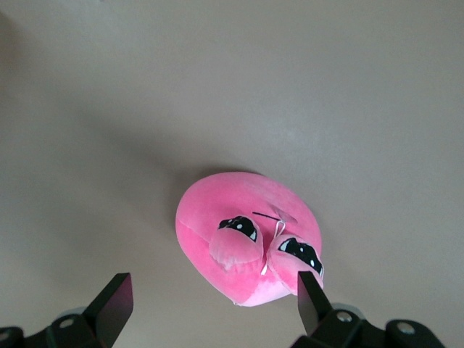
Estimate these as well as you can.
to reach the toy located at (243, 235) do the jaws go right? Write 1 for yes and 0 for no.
1

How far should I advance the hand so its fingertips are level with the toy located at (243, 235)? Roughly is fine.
About 8 cm.

